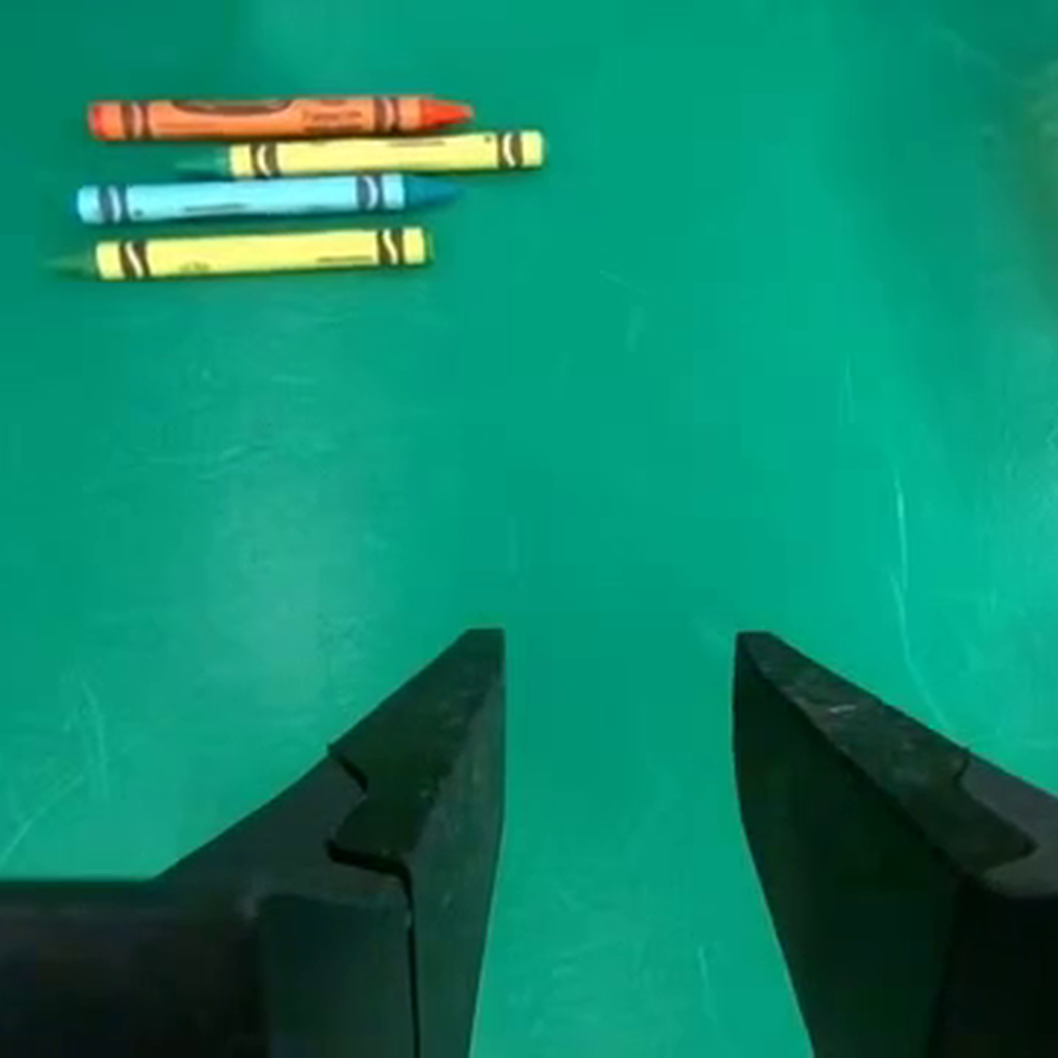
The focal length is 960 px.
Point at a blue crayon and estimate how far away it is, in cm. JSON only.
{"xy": [119, 204], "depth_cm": 22.5}
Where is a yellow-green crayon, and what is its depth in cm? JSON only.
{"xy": [392, 248], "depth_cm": 23.2}
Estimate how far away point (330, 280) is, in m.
0.23
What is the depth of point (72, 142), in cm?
23.3
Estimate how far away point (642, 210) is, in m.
0.25
